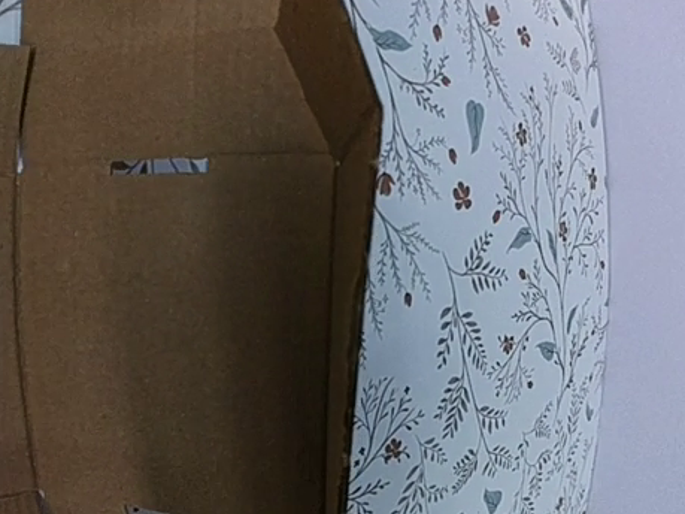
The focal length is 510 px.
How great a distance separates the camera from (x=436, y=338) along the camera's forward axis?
270 mm

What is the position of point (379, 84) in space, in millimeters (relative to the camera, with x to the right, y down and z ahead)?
(18, -83, 236)

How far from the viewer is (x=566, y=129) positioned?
1.193ft

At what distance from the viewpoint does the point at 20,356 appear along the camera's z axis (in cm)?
14.1

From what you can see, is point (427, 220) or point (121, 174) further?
point (427, 220)

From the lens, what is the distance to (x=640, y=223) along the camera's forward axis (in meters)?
0.41

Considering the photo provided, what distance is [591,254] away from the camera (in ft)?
1.33

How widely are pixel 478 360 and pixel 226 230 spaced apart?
20.6 cm

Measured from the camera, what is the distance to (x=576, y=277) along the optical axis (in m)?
0.39

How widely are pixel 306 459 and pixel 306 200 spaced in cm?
7.4

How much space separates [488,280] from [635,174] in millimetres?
225

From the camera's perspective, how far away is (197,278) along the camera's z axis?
143mm

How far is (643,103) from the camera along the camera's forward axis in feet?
1.27

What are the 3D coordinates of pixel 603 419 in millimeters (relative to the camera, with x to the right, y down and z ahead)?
(267, 161, 453)

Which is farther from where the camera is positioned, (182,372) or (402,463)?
(402,463)

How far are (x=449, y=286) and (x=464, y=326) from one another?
2.9 cm

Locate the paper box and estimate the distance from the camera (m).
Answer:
(178, 350), 0.143 m
